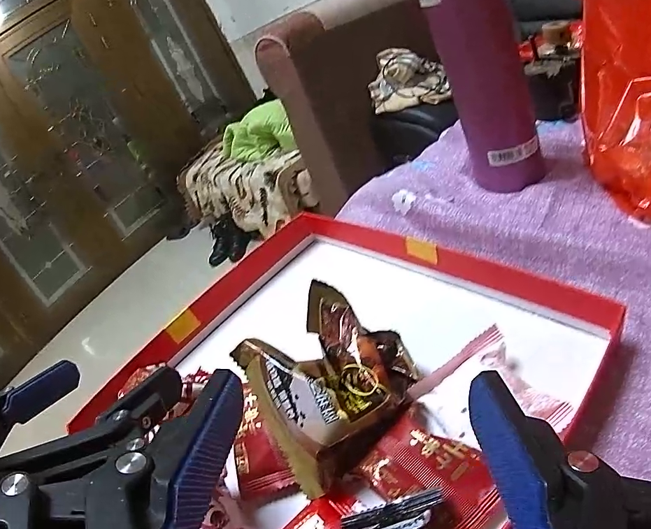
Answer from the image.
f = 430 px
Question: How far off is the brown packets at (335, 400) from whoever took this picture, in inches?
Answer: 7in.

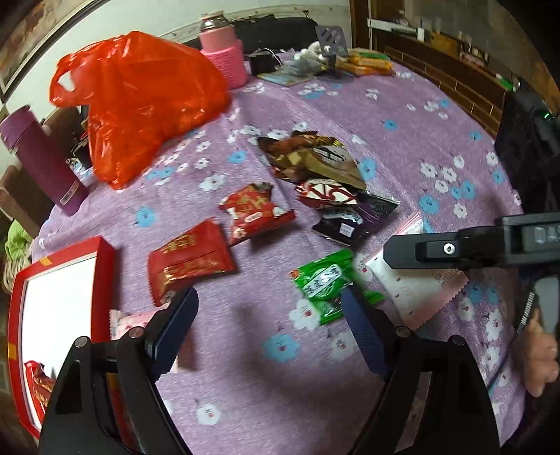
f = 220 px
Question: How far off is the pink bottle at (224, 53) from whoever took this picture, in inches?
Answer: 12in.

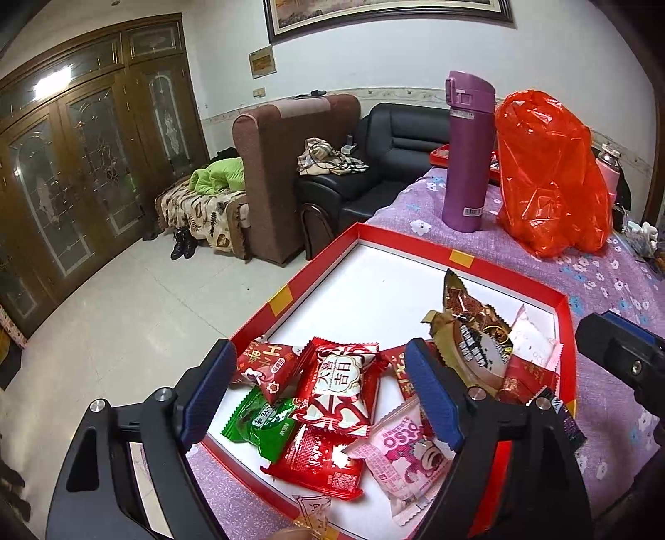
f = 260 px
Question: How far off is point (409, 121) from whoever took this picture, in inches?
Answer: 51in.

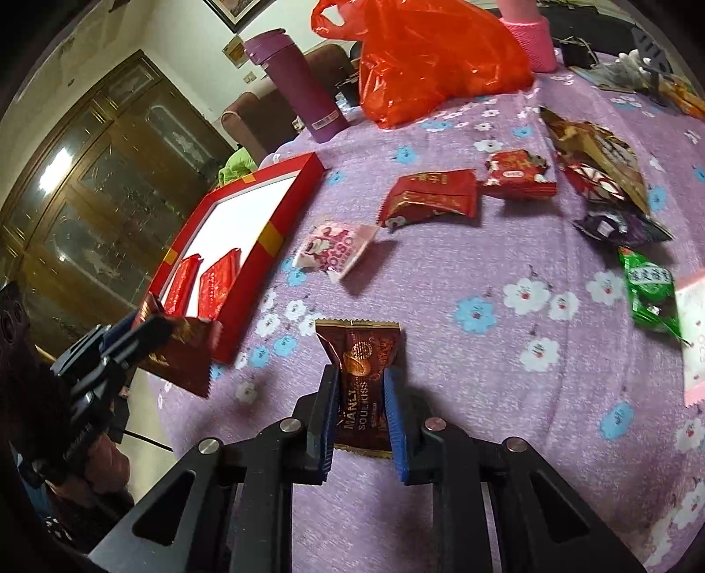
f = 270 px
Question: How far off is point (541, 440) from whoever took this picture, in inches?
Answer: 3in.

